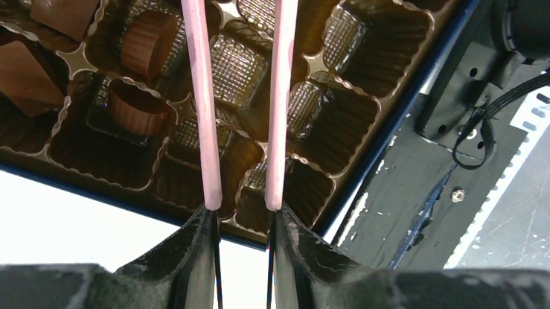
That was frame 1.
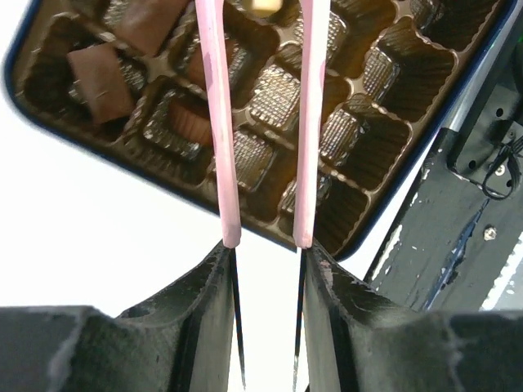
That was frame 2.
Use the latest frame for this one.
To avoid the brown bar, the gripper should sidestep right.
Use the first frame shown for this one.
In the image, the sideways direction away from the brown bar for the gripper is right.
